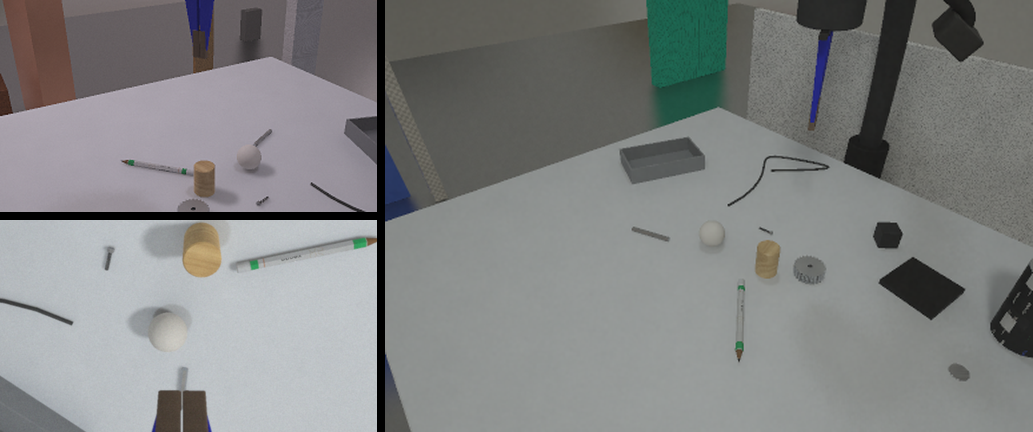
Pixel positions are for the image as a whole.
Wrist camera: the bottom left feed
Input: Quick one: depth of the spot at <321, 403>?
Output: 49.2 centimetres
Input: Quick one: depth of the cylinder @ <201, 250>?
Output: 31.7 centimetres
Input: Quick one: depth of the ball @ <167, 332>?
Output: 38.1 centimetres
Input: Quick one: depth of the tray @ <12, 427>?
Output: 52.9 centimetres
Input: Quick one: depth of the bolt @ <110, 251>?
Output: 36.3 centimetres
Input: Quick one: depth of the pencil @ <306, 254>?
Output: 36.0 centimetres
